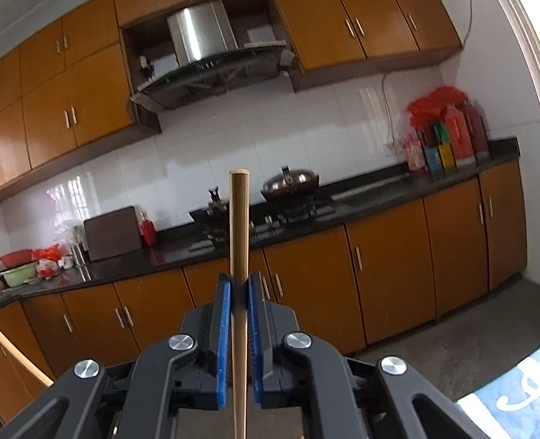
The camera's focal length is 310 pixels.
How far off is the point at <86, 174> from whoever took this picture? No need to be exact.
1.9 m

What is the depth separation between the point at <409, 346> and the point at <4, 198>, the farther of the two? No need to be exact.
0.4 m

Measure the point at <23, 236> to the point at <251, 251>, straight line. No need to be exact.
2.0 m

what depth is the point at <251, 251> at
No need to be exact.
1.4 m

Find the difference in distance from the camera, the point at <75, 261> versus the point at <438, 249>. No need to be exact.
0.5 m

